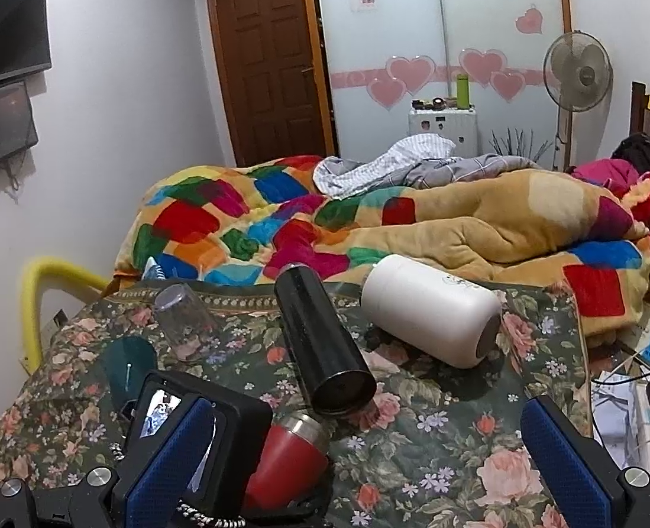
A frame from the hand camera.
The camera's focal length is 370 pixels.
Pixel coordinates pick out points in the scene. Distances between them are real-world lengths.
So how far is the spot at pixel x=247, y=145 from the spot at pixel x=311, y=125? It's about 0.55 m.
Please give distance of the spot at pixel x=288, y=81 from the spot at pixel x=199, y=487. About 2.83 m.
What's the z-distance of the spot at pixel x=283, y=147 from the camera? The camera is 2.81 m from the spot at pixel x=283, y=147.
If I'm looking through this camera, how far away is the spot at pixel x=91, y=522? 0.05 m from the camera.
